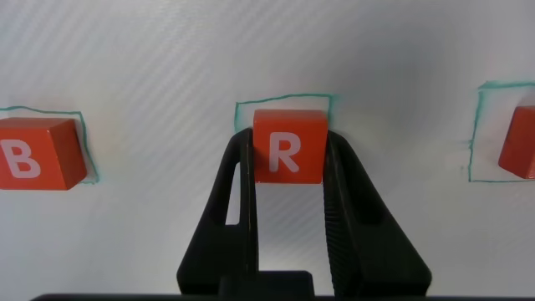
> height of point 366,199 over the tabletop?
about 4.4 cm
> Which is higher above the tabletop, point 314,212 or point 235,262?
point 235,262
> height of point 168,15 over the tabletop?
about 0.0 cm
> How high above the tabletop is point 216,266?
about 6.7 cm
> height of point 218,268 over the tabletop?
about 6.7 cm
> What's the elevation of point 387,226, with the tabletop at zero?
about 5.7 cm
